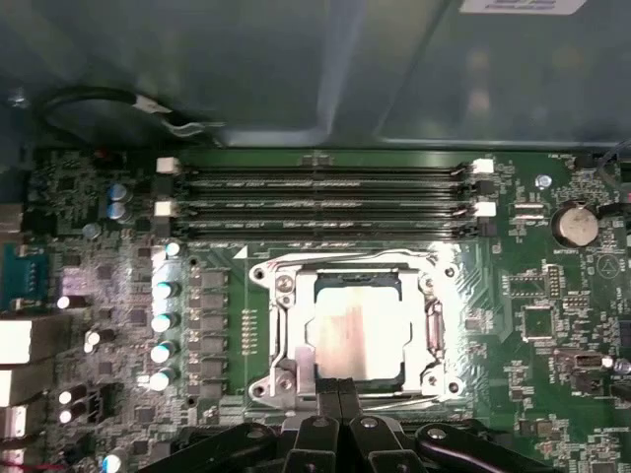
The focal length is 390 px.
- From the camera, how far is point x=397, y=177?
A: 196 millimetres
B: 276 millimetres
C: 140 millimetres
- A
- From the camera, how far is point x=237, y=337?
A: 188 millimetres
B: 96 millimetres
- A
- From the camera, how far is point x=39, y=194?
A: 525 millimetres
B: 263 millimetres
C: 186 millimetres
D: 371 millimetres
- C
